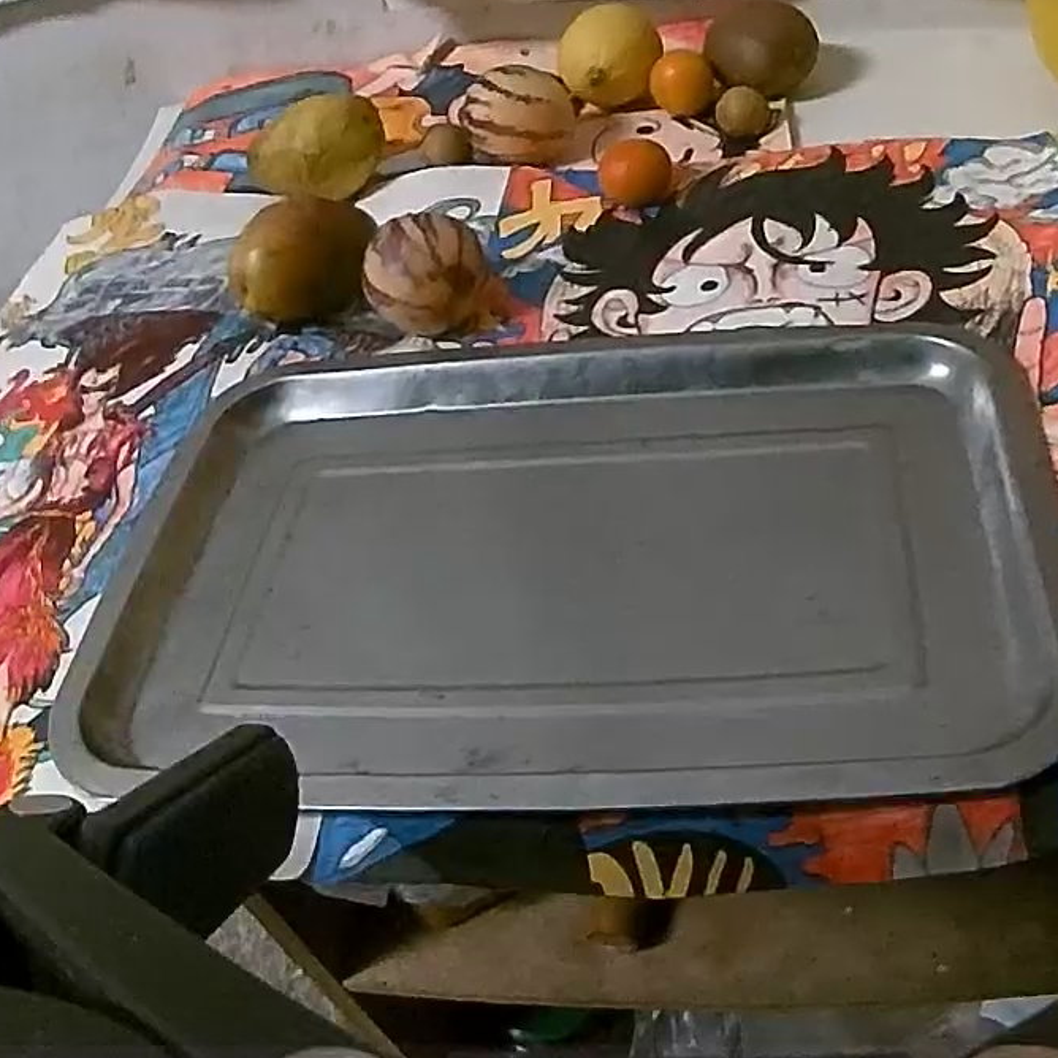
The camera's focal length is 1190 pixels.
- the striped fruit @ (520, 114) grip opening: 2.4 inches
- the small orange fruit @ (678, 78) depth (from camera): 23.3 inches
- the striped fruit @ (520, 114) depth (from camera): 22.0 inches
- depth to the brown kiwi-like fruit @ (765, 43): 23.1 inches
